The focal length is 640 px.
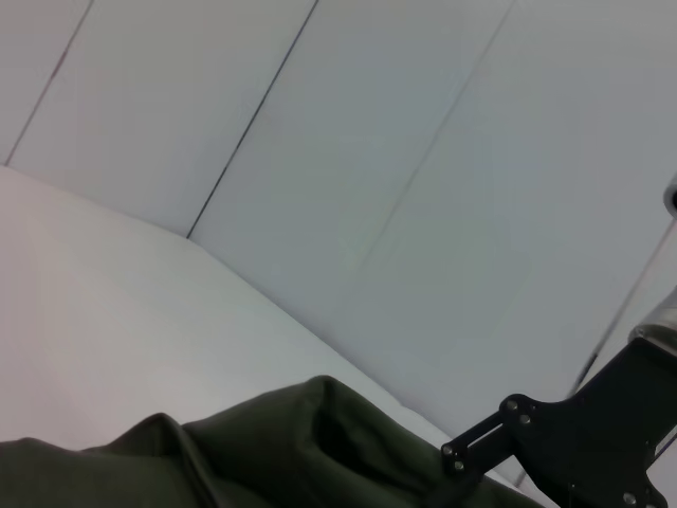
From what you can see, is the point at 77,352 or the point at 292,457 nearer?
the point at 292,457

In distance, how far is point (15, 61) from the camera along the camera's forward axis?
0.931 meters

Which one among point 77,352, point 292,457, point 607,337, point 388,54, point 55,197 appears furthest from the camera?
point 388,54

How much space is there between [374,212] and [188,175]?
0.384 metres

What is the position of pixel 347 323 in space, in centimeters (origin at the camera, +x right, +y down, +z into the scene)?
(2.6, 10.8, 107.5)

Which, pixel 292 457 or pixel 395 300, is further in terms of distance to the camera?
pixel 395 300

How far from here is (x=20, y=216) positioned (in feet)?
2.509

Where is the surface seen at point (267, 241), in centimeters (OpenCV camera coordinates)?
(-12.2, -3.2, 121.1)

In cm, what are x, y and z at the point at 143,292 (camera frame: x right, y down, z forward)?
(-21.7, 3.9, 74.5)

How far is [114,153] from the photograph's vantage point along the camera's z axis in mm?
1107

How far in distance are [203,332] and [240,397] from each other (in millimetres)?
156

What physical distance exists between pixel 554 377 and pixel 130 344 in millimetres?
571

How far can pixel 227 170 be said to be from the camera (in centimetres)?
129.9

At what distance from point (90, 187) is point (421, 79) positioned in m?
0.596

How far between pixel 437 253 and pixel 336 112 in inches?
14.06

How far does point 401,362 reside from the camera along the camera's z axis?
39.39 inches

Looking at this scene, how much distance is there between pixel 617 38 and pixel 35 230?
839 mm

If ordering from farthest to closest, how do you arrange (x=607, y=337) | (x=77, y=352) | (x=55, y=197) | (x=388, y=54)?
(x=388, y=54)
(x=55, y=197)
(x=607, y=337)
(x=77, y=352)

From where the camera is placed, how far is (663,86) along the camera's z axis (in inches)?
35.32

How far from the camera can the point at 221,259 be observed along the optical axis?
1.254m

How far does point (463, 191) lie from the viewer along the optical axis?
1.022 meters

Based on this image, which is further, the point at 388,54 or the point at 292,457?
the point at 388,54

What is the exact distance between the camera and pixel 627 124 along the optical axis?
910mm
